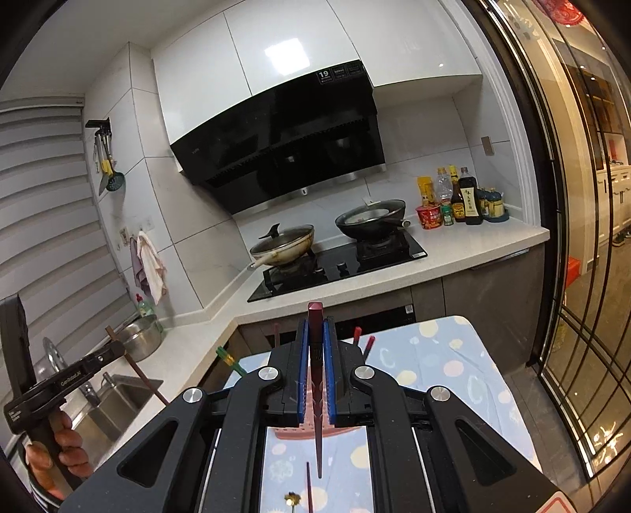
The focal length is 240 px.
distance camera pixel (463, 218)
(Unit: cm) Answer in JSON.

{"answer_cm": 101.2}

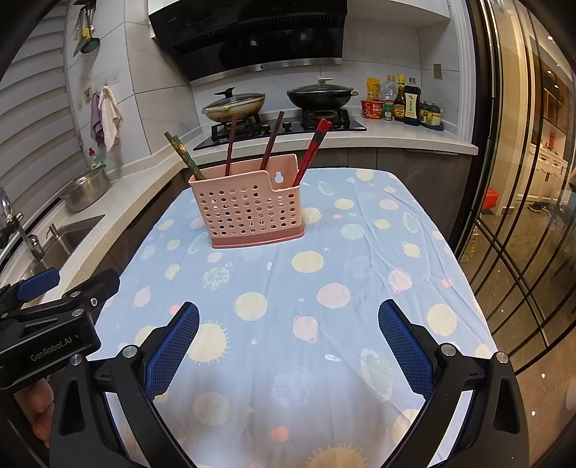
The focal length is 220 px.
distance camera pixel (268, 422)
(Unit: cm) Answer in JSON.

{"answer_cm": 18.6}

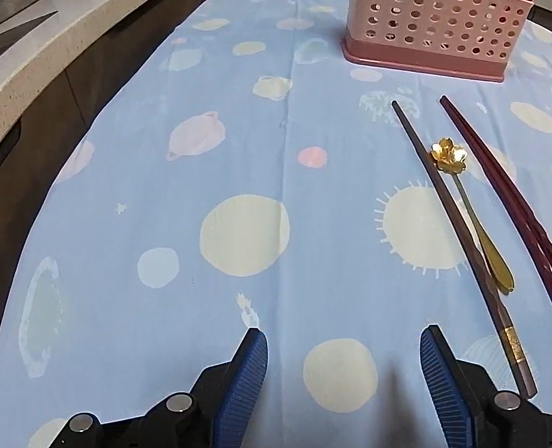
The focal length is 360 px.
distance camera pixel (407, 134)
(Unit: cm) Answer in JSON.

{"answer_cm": 24.4}

